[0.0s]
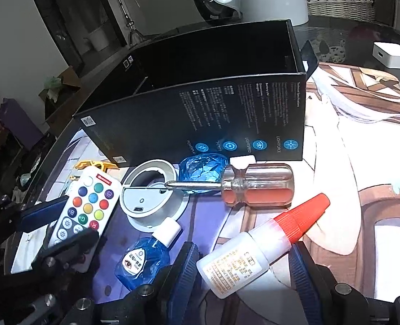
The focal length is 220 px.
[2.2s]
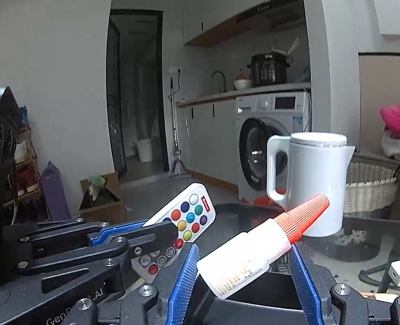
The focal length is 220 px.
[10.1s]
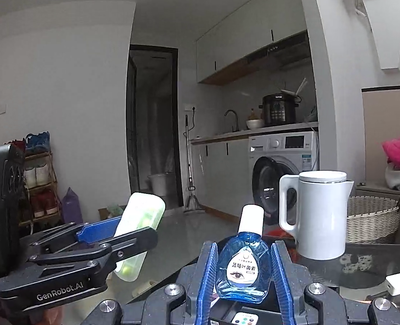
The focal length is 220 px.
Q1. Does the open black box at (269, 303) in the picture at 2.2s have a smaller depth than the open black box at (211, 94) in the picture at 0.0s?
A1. No.

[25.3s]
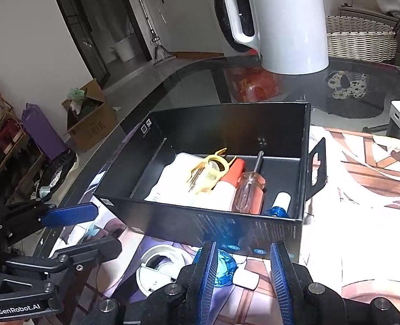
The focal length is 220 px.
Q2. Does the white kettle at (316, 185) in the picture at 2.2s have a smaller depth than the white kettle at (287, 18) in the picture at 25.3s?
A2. No.

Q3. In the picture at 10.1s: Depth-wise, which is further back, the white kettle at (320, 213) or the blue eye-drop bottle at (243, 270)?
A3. The white kettle.

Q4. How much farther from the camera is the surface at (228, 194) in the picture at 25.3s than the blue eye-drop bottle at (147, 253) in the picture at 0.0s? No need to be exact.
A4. 7 cm.

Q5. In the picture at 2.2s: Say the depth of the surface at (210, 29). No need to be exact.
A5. 206 cm.

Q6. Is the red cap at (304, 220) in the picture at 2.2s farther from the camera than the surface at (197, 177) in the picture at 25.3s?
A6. No.

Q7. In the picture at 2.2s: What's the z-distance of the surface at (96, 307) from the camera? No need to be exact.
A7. 6 cm.

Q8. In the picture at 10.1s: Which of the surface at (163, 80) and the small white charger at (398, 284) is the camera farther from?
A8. The surface at (163, 80).

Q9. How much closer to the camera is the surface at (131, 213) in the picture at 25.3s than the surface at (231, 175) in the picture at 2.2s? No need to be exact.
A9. 179 cm.

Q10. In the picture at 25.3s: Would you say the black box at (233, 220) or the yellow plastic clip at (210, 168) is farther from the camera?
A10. The yellow plastic clip.

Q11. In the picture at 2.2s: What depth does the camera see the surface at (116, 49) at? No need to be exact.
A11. 264 cm.

